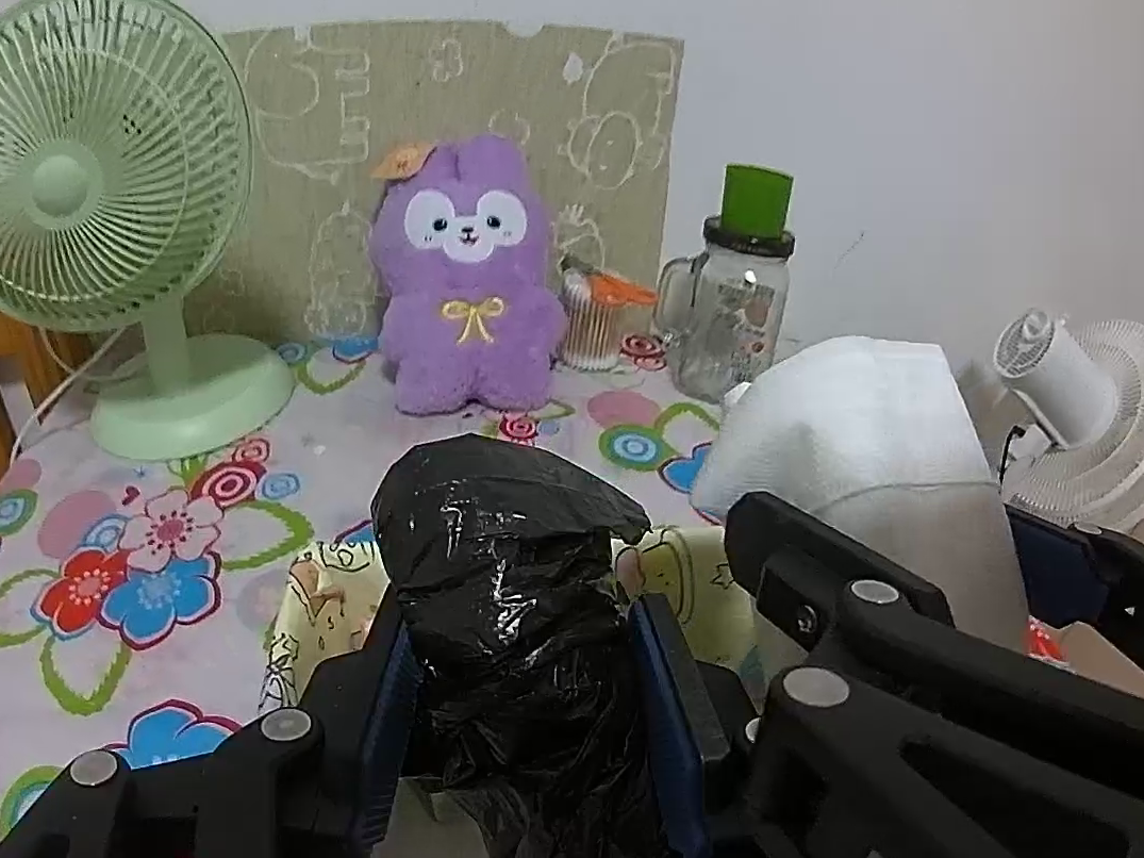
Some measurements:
Operator: Would it be incorrect to say the purple plush toy sits farther from the lens than the green desk fan?
Robot: no
Operator: Wedging a spacer between the green desk fan and the purple plush toy, should it be placed just left or right of the green desk fan in the image?
Robot: right
Operator: The green desk fan would end up on which side, left or right, if the picture were turned through 180°?
Robot: right
Operator: In a depth map where nearer surfaces are rendered brighter, which of the green desk fan or the purple plush toy would appear brighter?
Robot: the green desk fan
